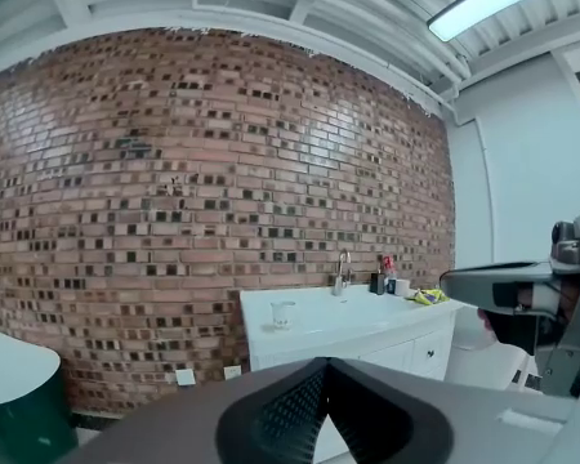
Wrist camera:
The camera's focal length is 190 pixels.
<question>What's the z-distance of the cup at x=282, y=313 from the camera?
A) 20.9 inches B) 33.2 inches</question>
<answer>A</answer>
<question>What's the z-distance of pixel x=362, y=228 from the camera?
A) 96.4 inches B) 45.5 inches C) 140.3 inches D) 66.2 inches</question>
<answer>B</answer>
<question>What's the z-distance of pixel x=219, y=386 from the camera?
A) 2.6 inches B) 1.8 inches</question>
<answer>A</answer>
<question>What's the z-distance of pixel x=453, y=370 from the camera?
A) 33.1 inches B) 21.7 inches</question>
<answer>A</answer>
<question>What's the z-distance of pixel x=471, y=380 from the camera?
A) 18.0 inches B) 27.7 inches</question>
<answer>B</answer>
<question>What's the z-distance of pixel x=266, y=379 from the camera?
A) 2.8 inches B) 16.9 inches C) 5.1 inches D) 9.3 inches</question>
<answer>A</answer>
